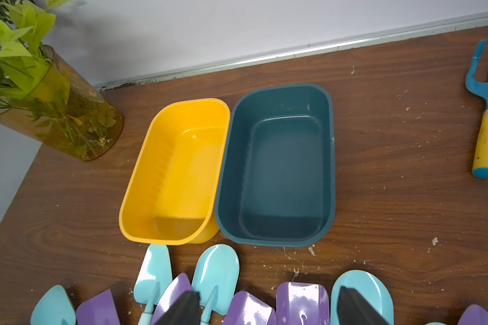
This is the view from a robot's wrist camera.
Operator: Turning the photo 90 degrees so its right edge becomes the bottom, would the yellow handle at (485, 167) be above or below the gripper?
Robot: Below
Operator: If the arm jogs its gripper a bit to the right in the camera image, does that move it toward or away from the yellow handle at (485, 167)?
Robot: Toward
